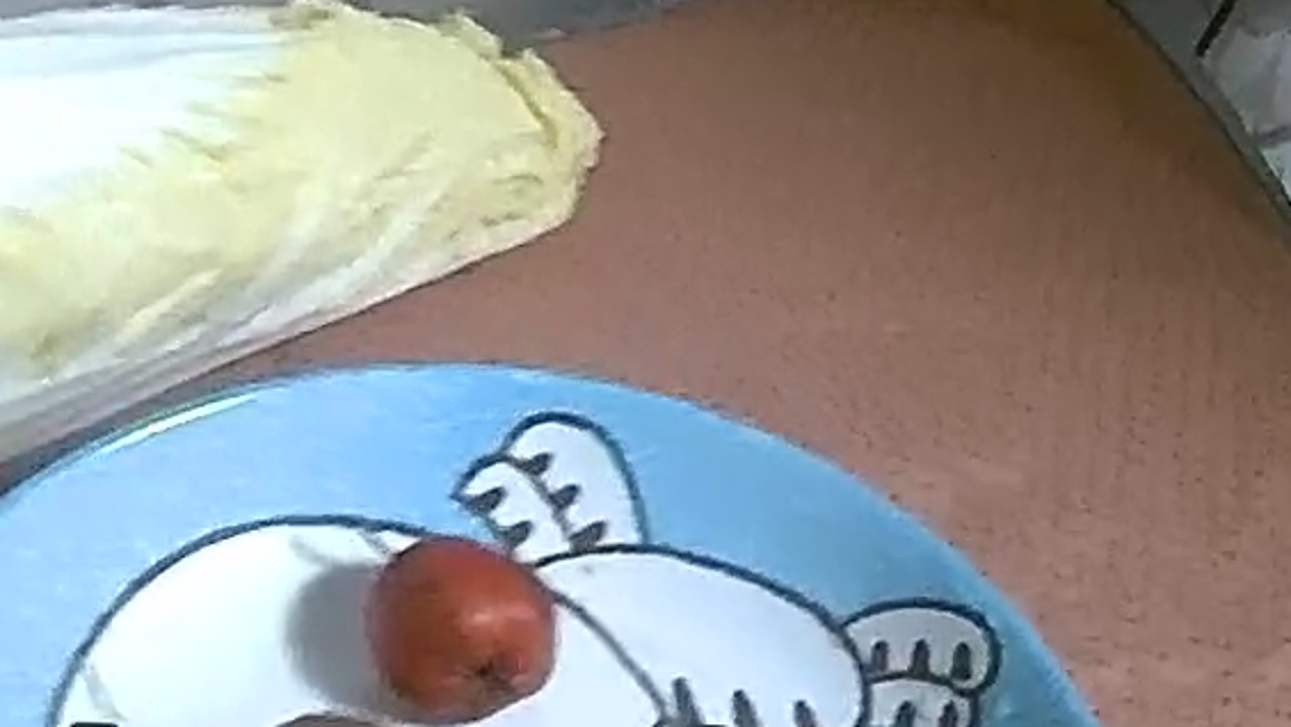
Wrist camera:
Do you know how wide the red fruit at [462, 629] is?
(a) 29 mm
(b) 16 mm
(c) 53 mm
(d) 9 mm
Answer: a
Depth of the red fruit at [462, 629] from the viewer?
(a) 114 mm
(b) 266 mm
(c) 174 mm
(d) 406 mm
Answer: b
